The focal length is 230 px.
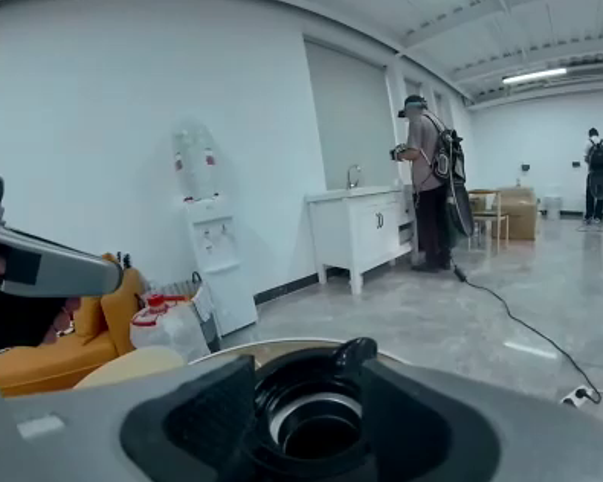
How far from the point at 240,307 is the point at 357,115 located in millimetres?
2482

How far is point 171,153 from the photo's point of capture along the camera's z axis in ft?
4.62

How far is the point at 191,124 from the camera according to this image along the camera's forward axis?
1.31 metres

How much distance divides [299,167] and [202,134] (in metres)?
0.92

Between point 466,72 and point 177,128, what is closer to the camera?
point 177,128

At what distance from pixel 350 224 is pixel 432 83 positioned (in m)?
4.06

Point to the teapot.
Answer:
(312, 464)

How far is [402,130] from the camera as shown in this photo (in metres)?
3.01

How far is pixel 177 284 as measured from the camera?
134.9 cm

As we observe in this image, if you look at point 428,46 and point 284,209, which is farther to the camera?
point 428,46

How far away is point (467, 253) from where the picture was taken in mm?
2284

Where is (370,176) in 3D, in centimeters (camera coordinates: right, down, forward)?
(83.4, -79.3, 269.3)

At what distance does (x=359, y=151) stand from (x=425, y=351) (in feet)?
7.33

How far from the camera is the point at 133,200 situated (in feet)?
4.27

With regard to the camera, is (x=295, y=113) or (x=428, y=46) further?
(x=428, y=46)

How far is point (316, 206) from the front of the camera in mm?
1971

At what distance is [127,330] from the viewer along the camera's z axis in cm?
79.4

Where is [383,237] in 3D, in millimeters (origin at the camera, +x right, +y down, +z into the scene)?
(718, -35, 1942)
